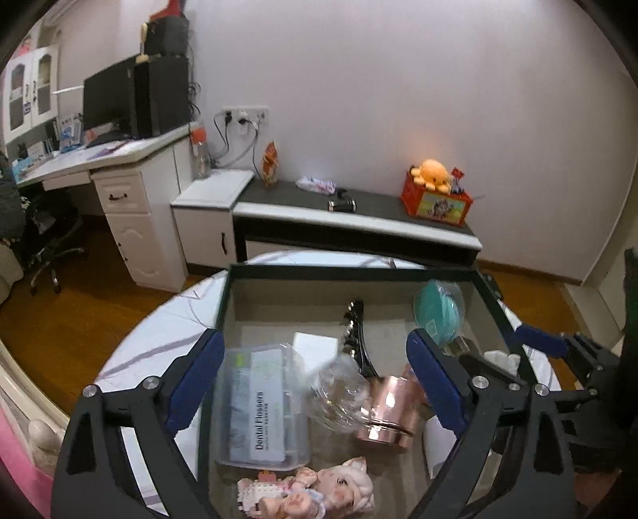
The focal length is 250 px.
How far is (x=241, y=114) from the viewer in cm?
101.8

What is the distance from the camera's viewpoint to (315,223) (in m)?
0.98

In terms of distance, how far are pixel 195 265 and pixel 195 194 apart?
377 mm

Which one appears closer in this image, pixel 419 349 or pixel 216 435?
pixel 419 349

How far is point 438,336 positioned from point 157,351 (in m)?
0.27

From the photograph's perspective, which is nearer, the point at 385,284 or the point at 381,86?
the point at 385,284

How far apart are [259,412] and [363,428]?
6.6cm

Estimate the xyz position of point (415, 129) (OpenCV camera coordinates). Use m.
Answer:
(0.509, -0.663, 1.020)

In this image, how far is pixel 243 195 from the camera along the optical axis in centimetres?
108.0

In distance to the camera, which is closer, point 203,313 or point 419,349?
point 419,349

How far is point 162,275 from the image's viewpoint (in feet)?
3.38

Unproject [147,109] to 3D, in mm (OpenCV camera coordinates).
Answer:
(-682, -631, 692)

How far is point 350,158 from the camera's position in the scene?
115.5 cm

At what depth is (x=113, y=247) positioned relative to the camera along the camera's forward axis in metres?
1.27

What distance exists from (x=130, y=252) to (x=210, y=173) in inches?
22.99

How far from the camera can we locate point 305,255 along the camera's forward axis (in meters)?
0.32

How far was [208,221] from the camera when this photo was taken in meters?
0.99
